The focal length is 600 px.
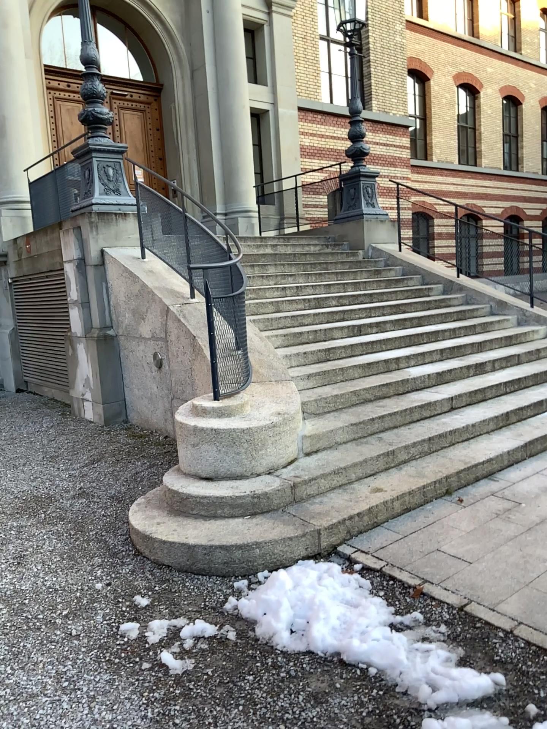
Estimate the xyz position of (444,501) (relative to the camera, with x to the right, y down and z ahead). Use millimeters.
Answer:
(1124, 945, 3934)

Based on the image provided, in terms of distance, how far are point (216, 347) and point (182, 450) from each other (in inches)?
39.2

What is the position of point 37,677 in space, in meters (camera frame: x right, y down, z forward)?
(-0.95, 1.30, 2.44)

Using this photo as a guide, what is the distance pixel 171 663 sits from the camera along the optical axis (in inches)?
97.5

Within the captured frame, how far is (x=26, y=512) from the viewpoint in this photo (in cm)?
404

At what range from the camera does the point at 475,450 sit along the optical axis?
452 centimetres

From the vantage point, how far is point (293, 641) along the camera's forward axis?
101 inches

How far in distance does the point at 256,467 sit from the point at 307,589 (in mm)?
1027

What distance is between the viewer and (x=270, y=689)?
7.58 ft

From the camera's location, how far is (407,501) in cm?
387

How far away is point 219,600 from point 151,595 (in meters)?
0.36

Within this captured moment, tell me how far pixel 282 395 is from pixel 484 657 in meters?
2.17

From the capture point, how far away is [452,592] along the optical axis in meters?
2.90

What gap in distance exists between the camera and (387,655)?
2.45 meters

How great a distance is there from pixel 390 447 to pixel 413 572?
52.6 inches

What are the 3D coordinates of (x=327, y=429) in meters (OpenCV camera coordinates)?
(0.40, 0.53, 4.36)

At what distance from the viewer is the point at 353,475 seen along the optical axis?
3967mm

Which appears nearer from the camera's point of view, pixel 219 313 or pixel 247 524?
pixel 247 524

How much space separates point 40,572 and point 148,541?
60cm
